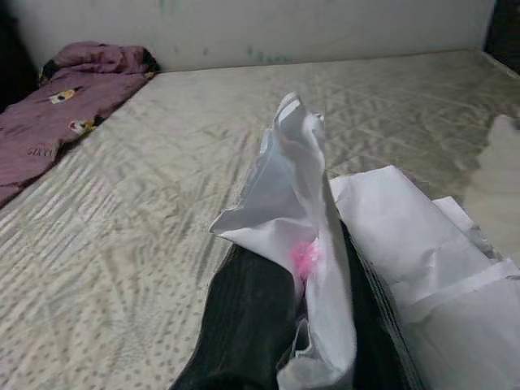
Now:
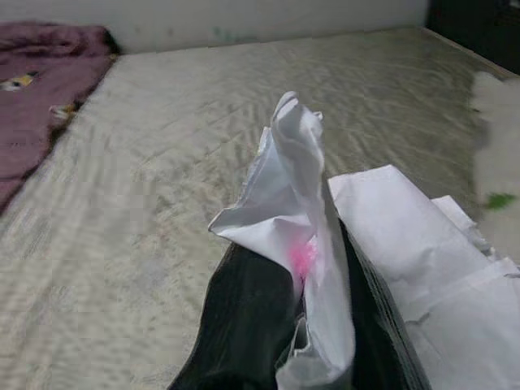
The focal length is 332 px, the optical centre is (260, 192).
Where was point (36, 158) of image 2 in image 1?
[41, 169]
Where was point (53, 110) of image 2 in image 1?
[73, 125]
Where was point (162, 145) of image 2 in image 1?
[146, 166]
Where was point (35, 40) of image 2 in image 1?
[88, 58]
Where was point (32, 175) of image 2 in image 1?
[31, 184]
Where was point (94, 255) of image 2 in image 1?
[33, 270]
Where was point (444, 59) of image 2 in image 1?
[491, 90]
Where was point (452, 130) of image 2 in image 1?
[458, 181]
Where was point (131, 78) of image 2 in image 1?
[155, 96]
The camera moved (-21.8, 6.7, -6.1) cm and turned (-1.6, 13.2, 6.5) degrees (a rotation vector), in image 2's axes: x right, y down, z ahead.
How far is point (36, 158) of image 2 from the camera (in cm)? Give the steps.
Match in image 1: (41, 169)
Lens distortion: small
Without the rotation = (41, 169) rotated by (1.6, -13.2, -6.5) degrees = (-94, 189)
Shift in x = -94 - 36 = -130 px
Pixels from centre = -94 - 260 = -354 px
Depth = (focal length · move right - pixels from centre · move ahead) / shift = (332 · (-21.8) - (-354) · (-6.1)) / (-130) = (-7237.6 - 2159.4) / (-130) = -9397 / (-130) = 72.3 cm
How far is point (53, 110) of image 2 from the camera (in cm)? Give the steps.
Match in image 1: (73, 125)
Lens distortion: small
Without the rotation = (73, 125) rotated by (1.6, -13.2, -6.5) degrees = (-56, 133)
Shift in x = -56 - 53 = -109 px
Pixels from centre = -56 - 260 = -316 px
Depth = (focal length · move right - pixels from centre · move ahead) / shift = (332 · (-21.8) - (-316) · (-6.1)) / (-109) = (-7237.6 - 1927.6) / (-109) = -9165.2 / (-109) = 84.1 cm
